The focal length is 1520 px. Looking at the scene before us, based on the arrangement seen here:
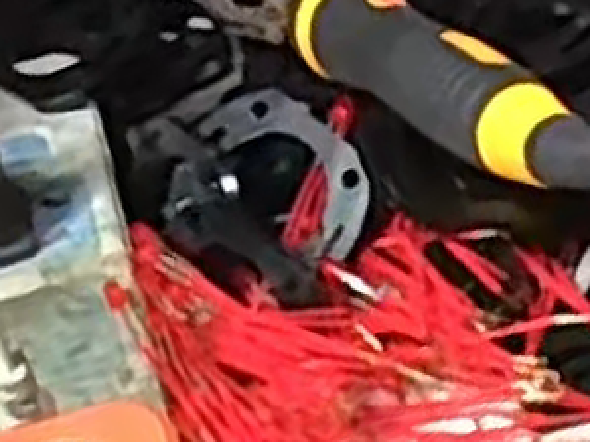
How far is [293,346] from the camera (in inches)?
14.84

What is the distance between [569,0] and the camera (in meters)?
0.446

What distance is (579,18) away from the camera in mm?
441

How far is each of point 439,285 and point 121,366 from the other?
0.274 feet

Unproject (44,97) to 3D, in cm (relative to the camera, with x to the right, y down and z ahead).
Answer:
(-7.6, -3.7, 47.5)

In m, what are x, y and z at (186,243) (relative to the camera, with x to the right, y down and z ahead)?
(-0.029, 0.006, 0.417)

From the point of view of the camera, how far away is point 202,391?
38.2 cm

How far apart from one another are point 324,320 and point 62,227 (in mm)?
91

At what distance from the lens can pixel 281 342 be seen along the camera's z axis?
14.95 inches

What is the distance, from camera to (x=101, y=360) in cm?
39.3

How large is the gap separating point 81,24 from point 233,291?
0.127m

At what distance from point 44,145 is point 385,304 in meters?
0.124

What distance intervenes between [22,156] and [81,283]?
62 mm

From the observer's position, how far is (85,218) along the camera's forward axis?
433 mm

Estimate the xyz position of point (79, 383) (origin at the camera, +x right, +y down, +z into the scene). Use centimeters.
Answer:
(-5.4, 4.1, 38.8)

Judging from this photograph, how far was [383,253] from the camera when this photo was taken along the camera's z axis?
41.3 cm

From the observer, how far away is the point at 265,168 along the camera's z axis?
44.7 centimetres
